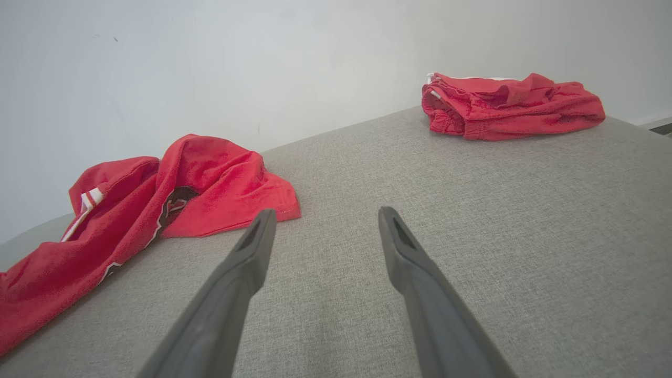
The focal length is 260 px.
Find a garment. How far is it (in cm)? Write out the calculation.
Position in the image: (489, 109)
Endpoints: (513, 80), (513, 138)
Size in the image = 138 − 80 = 58 px
True size ≈ 5.6 cm
Depth = focal length × true size ÷ size in the image = 260 × 5.6 ÷ 58 = 25.1 cm
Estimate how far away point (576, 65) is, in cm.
55.5
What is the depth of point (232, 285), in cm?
7.1
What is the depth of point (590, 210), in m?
0.179
